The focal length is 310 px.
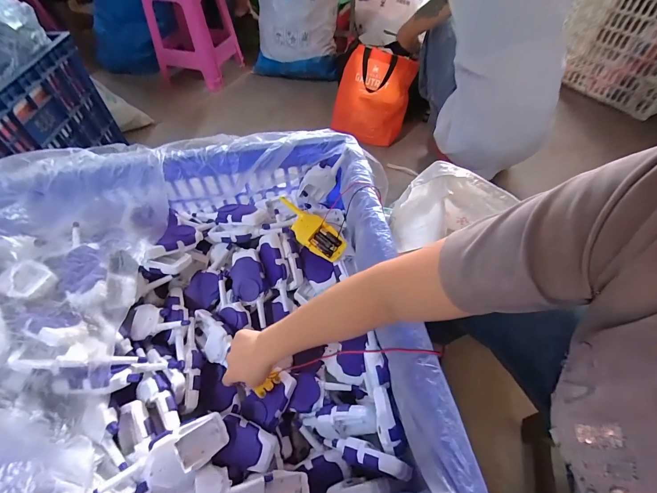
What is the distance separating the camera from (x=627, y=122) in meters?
1.43

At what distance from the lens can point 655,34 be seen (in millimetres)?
1298

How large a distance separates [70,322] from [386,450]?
51.1 cm

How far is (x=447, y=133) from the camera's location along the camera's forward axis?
104.5cm

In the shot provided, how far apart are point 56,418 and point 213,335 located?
224mm

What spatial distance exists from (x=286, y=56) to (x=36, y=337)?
1518 millimetres

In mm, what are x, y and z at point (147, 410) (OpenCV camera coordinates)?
(-276, 249, 477)

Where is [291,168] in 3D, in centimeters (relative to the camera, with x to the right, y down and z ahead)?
(-7.9, -16.5, 66.6)

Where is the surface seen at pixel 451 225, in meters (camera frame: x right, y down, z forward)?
(0.238, -0.041, 0.607)

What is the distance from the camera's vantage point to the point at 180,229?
63.2 centimetres

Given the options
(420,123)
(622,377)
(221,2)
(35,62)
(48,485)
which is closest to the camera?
(622,377)

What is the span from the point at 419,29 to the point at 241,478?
4.767 ft

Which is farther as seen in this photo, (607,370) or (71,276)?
(71,276)

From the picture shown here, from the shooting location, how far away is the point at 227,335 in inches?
21.60

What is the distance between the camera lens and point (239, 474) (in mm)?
472

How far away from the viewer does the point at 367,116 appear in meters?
1.22

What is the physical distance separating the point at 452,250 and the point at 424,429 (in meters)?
0.20

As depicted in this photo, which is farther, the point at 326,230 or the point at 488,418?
the point at 488,418

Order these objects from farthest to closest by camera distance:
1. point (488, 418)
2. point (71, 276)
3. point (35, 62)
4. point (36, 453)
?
point (35, 62) > point (488, 418) > point (71, 276) > point (36, 453)

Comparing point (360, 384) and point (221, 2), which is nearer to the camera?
point (360, 384)

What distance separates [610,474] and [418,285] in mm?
179

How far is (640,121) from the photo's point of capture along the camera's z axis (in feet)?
4.65

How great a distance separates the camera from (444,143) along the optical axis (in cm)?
106.2
